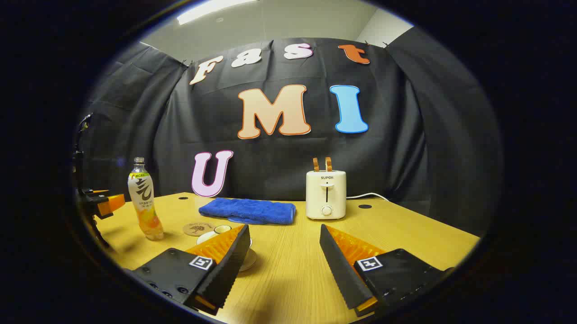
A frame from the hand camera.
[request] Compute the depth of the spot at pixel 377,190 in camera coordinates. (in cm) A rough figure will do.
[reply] roughly 65cm
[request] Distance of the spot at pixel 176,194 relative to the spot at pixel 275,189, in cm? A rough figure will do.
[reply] roughly 68cm
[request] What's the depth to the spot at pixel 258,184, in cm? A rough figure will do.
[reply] roughly 79cm
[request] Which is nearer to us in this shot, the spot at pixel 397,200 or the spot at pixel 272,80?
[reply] the spot at pixel 397,200
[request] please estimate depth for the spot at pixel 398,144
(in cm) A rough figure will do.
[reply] roughly 59cm
